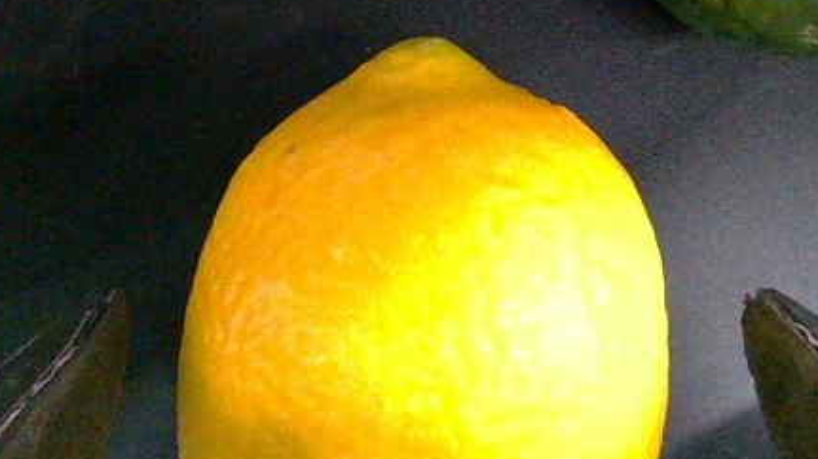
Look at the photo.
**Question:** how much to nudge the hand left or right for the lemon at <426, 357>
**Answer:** 0.2 centimetres to the left

